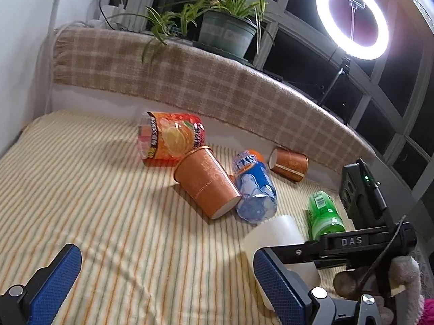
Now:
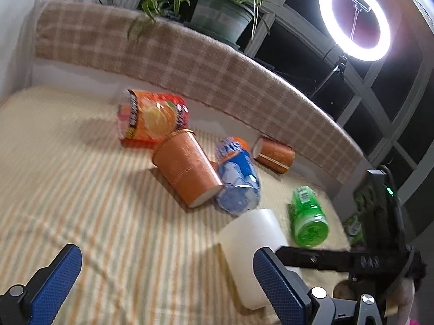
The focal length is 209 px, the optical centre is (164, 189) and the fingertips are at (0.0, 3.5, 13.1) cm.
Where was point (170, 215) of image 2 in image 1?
[194, 227]
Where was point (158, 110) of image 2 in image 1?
[176, 129]
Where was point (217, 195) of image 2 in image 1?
[236, 206]
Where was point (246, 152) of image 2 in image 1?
[261, 163]
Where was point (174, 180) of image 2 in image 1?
[196, 194]
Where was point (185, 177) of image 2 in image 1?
[205, 191]
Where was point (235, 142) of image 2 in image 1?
[250, 155]
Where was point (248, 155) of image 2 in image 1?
[263, 166]
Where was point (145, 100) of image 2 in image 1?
[163, 120]
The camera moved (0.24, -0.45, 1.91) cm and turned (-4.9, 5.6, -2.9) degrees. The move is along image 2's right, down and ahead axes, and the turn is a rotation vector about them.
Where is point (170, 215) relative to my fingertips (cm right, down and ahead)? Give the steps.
In image 1: (194, 227)
Lens distortion: small
Corrected for the turn = (194, 227) rotated by (4.9, -5.6, 2.9) degrees = (172, 209)
Parallax in y = 209 − 215 = -6 px, too small to triangulate
Estimated depth ≈ 25.3 cm
Right of the camera = (x − centre x) × depth ÷ focal length = (170 − 164) × 25.3 ÷ 209 = 0.7 cm
Down from the camera = (y − centre y) × depth ÷ focal length = (215 − 189) × 25.3 ÷ 209 = 3.1 cm
Offset = (right, down, depth) − fingertips = (0.7, 3.1, 25.3) − (0.0, 3.5, 13.1) = (0.7, -0.4, 12.2) cm
Would the fingertips close on that exact spot? no
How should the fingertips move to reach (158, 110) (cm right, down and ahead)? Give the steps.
In image 1: (176, 129)
Lens distortion: small
Corrected for the turn = (176, 129) rotated by (4.9, -5.6, 2.9) degrees = (159, 109)
Parallax in x = 159 − 158 = 1 px, too small to triangulate
Estimated depth ≈ 28.2 cm
Right of the camera ≈ -0.9 cm
Down from the camera ≈ -11.3 cm
Offset = (right, down, depth) − fingertips = (-0.9, -11.3, 28.2) − (0.0, 3.5, 13.1) = (-0.9, -14.8, 15.1) cm
Would the fingertips close on that exact spot? no
